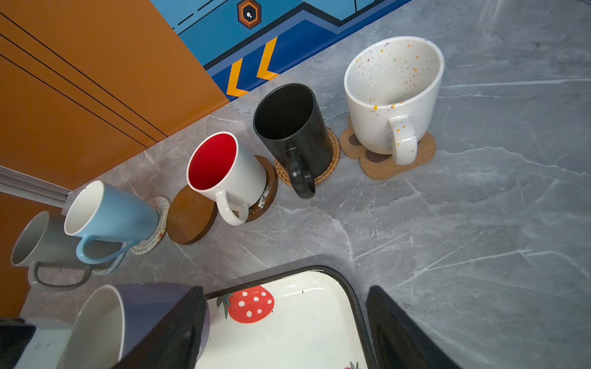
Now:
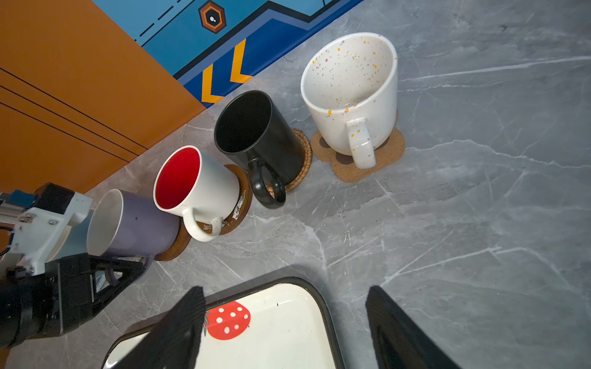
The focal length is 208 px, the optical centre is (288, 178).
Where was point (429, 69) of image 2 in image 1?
[461, 79]
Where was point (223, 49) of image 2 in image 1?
[254, 45]
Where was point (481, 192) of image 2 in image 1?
[512, 197]
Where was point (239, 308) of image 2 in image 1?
[263, 293]
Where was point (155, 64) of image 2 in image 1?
[188, 53]
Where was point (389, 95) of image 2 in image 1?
[433, 96]
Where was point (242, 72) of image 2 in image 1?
[269, 69]
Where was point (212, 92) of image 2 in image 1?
[238, 86]
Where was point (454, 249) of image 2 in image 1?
[484, 249]
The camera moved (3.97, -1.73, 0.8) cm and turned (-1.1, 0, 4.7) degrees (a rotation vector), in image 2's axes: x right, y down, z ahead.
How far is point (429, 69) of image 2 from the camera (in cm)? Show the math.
Same point in image 1: (461, 79)
Lens distortion: small, but non-square pixels can throw off triangulation
Depth by eye ≈ 27.1 cm
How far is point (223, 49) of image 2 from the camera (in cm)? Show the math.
Same point in image 1: (254, 45)
Lens distortion: small, but non-square pixels can throw off triangulation
Depth by eye ≈ 41.2 cm
